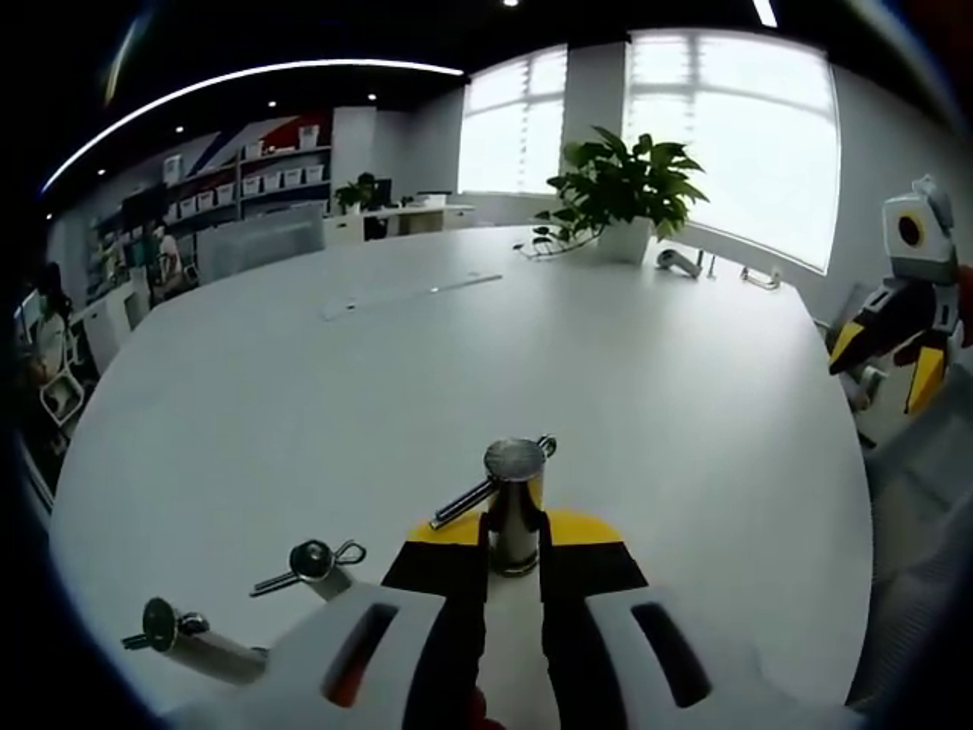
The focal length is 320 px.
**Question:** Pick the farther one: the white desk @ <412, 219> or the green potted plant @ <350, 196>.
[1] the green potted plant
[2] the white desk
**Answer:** [2] the white desk

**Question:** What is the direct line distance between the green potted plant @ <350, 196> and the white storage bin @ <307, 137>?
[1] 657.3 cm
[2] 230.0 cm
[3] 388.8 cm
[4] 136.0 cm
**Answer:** [2] 230.0 cm

